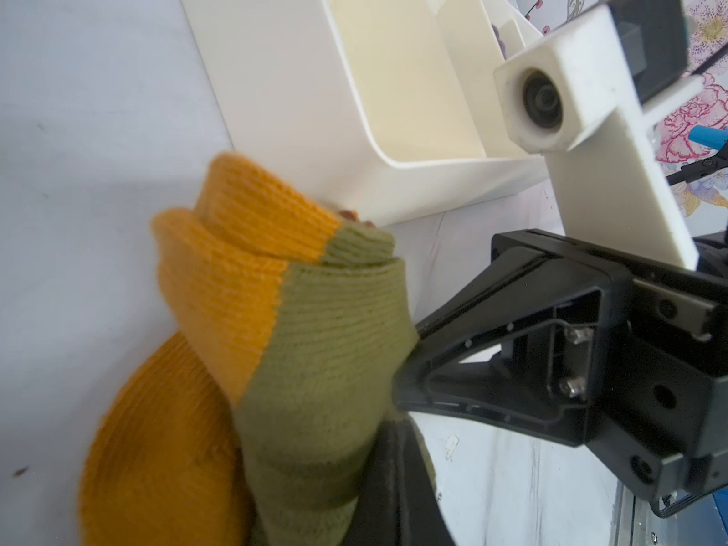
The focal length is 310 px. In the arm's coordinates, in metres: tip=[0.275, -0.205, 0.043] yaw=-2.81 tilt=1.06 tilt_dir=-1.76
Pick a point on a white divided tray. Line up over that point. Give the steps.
White divided tray: pixel (353, 88)
Going straight down, the gripper lands at: (328, 435)
Error right in the image ≈ -0.042 m (measured in the arm's xy plane; from this camera angle, the point appears right of the landing spot)
Error up in the image ≈ 0.077 m
Image right, in the arm's axes = (cos(yaw), sin(yaw)) = (cos(-2.81), sin(-2.81)) = (-0.946, -0.326)
Image up, in the arm's axes = (-sin(yaw), cos(yaw)) = (0.326, -0.946)
Move = error right × image right + error up × image up = -0.042 × (-0.946, -0.326) + 0.077 × (0.326, -0.946) = (0.065, -0.059) m
Target = tip + move = (0.275, -0.205) + (0.065, -0.059) = (0.340, -0.264) m
Distance to move = √(0.065² + (-0.059)²) = 0.088 m
Already lined up (within 0.02 m)? 0.088 ≥ 0.02, so no
